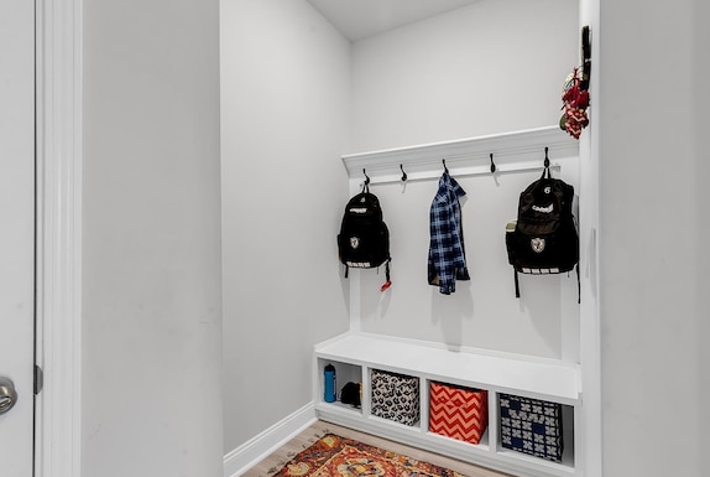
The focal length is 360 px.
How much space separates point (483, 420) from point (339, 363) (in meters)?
0.99

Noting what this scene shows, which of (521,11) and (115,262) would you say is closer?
(115,262)

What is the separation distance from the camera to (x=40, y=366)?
699 mm

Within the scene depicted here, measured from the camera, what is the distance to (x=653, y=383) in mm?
512

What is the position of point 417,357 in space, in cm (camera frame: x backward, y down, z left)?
(-229, 75, -39)

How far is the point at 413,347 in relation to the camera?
2.49 meters

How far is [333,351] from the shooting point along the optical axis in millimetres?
2374

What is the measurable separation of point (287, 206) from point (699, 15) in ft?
6.41

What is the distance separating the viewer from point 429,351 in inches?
94.9

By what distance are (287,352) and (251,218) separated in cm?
83

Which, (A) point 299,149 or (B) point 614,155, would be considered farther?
(A) point 299,149

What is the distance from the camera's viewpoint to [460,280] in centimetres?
237

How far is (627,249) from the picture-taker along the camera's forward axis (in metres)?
0.53

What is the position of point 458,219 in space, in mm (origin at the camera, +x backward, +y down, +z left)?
(-2366, -119, -672)

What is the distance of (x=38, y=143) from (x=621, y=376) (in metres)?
1.09

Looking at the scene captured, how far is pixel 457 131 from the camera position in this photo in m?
2.50

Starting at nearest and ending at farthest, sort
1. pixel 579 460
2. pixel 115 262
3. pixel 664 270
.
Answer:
1. pixel 664 270
2. pixel 115 262
3. pixel 579 460

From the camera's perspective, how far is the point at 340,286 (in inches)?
106

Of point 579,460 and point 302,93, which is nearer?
point 579,460

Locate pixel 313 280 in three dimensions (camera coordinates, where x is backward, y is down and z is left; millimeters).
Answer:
(-2423, 281, 276)

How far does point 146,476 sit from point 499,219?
2.12 metres

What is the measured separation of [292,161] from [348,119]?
2.68 ft

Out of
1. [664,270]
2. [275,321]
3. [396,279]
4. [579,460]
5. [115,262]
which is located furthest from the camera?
[396,279]
